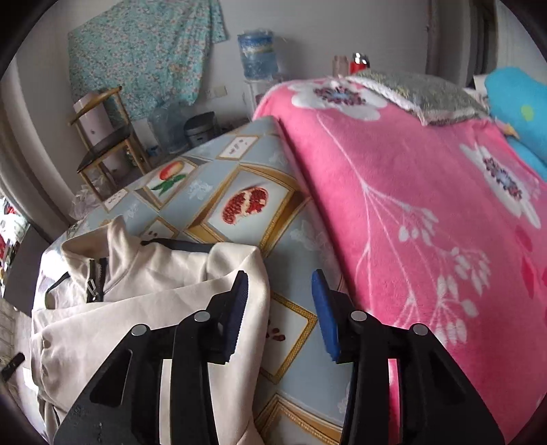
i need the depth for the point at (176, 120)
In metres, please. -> approx. 1.286 metres
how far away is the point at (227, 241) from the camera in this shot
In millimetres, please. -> approx. 230 millimetres
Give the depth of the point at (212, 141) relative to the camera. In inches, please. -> approx. 16.0 inches
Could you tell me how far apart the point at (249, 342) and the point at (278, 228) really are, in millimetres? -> approx. 118 millimetres
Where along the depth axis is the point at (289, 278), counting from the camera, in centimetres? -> approx. 18.6 centimetres
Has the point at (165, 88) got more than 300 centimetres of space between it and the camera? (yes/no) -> no
